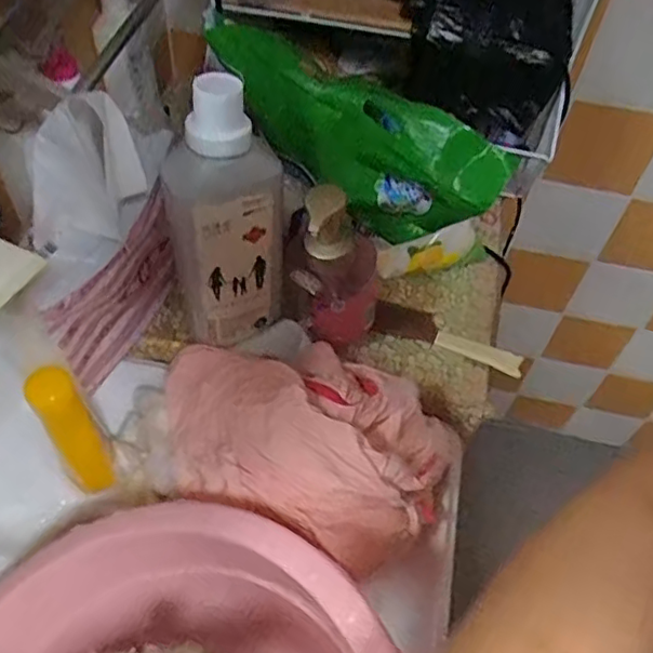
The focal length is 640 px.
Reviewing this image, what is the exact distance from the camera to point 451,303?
0.722m

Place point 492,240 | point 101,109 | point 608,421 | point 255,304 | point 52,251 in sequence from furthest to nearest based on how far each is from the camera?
1. point 608,421
2. point 492,240
3. point 255,304
4. point 52,251
5. point 101,109

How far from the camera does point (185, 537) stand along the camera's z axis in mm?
461

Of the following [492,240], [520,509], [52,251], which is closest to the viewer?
[52,251]

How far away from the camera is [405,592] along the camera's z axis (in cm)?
53.1

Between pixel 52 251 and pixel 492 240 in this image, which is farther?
pixel 492 240

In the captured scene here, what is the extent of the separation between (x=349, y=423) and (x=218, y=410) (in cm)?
11.7

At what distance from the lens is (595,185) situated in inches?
45.02

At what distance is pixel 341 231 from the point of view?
21.39 inches

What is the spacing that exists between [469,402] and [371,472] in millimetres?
174

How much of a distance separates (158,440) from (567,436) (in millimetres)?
1361

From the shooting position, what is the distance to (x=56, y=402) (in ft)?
1.682

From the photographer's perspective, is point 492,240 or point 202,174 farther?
point 492,240

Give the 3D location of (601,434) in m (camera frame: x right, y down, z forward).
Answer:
(0.719, 0.281, 1.662)

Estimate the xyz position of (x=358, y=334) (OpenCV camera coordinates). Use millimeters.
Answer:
(31, 8, 610)

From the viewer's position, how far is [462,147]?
0.524 meters

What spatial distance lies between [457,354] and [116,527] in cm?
37.3

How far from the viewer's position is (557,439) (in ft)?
5.546

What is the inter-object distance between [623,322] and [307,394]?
1.029 m

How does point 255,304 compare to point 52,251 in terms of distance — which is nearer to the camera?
point 52,251

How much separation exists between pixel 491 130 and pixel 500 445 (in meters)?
1.107

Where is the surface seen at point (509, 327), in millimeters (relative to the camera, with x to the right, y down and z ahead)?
(414, 1, 1436)

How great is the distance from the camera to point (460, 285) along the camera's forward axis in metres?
0.738
